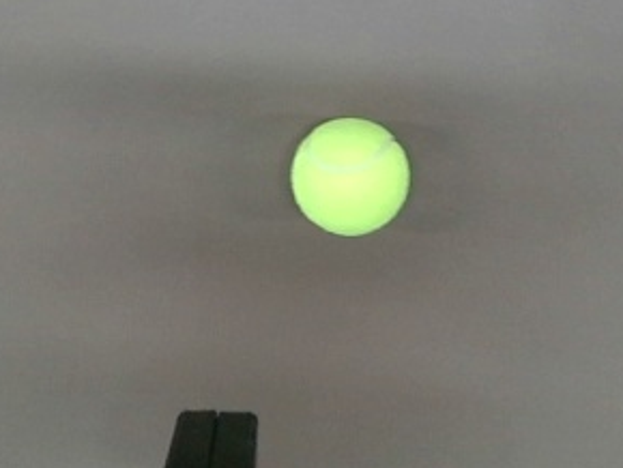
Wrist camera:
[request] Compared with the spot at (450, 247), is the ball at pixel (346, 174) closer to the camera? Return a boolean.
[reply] True
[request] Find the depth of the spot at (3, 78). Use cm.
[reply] Approximately 47.2 centimeters.
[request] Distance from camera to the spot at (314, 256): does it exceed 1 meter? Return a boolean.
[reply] False
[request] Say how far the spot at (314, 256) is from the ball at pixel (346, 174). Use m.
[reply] Approximately 0.089 meters.
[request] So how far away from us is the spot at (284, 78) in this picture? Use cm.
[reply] Approximately 46.9 centimeters.
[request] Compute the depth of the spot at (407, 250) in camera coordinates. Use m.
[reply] Approximately 0.506 meters.
